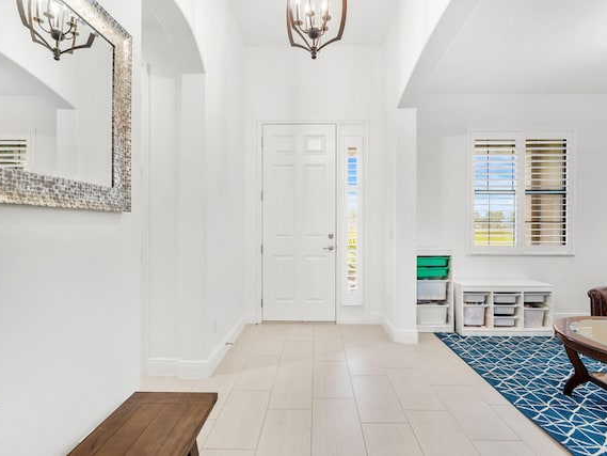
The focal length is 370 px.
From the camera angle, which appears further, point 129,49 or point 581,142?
point 581,142

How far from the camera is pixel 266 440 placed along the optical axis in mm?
2022

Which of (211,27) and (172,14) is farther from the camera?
(211,27)

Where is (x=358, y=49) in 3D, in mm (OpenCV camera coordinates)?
(646, -2069, 4293)

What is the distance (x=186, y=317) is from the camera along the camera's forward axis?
9.25 feet

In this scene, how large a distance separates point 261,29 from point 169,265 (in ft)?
8.99

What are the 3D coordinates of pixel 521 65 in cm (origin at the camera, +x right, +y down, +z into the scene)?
(228, -170, 383)

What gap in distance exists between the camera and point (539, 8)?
288 cm

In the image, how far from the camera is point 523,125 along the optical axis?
14.9 feet

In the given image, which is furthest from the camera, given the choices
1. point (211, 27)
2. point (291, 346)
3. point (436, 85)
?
point (436, 85)

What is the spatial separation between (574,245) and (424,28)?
3.49m

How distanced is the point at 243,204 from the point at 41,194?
3340mm

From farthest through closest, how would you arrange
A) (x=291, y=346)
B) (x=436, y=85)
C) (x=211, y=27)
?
(x=436, y=85) → (x=291, y=346) → (x=211, y=27)

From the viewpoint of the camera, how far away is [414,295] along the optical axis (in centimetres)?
366

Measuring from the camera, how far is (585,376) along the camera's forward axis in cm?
246

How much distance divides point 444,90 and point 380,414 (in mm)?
3716

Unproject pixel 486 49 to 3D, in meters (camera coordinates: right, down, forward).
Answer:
(1.76, -1.71, 3.53)

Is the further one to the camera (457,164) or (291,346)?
(457,164)

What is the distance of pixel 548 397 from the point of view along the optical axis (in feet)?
8.17

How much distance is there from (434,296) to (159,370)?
2.89m

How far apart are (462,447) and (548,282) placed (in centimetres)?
341

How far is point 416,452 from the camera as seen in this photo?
1.90m

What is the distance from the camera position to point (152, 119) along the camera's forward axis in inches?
114
